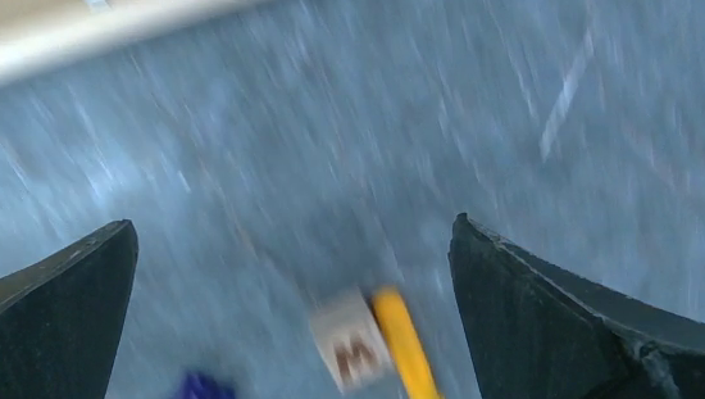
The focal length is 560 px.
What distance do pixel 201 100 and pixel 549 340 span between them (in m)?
0.20

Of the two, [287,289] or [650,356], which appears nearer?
[650,356]

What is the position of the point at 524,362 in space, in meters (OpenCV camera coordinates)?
(0.031, 0.029, 0.105)

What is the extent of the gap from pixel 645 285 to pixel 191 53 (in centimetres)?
27.2

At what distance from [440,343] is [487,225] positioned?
0.07 meters

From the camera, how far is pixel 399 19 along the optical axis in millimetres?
257

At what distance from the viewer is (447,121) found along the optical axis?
10.84 inches

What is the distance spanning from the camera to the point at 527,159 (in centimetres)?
29.0

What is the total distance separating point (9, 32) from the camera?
22.2cm

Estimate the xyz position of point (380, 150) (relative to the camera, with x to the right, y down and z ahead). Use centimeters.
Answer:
(1.3, -2.4, 27.2)

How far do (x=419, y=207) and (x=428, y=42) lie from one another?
81 mm

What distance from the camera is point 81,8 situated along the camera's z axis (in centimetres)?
22.6

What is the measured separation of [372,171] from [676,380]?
0.702 ft

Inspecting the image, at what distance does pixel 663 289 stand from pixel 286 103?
0.771 ft

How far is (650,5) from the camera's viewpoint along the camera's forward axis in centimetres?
28.0

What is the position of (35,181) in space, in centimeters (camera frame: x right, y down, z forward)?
(-14.7, -0.8, 24.2)

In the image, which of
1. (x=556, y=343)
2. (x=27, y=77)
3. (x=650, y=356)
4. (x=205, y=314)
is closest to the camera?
(x=650, y=356)

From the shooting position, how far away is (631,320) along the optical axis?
3.35 inches

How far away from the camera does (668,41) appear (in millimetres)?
287

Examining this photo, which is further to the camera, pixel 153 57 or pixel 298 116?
pixel 298 116

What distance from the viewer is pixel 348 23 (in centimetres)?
25.2

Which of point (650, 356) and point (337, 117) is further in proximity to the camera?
point (337, 117)

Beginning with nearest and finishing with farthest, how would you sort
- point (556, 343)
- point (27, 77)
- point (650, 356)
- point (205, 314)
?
point (650, 356), point (556, 343), point (27, 77), point (205, 314)
